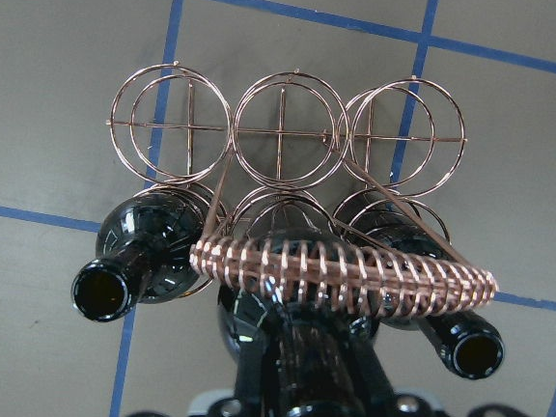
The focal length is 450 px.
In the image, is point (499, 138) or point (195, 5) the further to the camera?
point (499, 138)

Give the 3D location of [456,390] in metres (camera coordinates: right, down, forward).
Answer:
(0.196, 0.200, 0.493)

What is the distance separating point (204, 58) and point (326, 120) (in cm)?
13.1

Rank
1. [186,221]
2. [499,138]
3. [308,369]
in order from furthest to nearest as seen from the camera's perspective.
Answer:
[499,138]
[186,221]
[308,369]

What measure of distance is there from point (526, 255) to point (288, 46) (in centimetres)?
32.7

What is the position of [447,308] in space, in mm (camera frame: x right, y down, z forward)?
(51, 30, 135)

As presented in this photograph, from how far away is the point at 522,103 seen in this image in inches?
17.37

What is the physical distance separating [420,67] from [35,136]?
0.378m

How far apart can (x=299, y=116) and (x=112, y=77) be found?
0.182 m

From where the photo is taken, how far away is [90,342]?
1.527 feet

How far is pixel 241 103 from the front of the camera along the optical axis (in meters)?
0.416

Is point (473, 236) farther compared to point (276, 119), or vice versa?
point (473, 236)

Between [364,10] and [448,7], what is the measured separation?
0.081 m

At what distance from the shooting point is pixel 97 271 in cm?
19.4

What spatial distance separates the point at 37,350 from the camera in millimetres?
465

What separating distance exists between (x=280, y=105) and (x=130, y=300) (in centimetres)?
27.8

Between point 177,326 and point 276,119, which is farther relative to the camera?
point 177,326

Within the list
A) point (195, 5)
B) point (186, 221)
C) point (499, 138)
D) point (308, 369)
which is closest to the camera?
point (308, 369)

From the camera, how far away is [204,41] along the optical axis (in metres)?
0.418

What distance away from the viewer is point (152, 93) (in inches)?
16.70

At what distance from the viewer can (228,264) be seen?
0.132m

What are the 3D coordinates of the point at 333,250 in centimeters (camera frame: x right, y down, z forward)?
(1.7, 1.3, 13.9)

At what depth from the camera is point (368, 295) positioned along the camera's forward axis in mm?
134
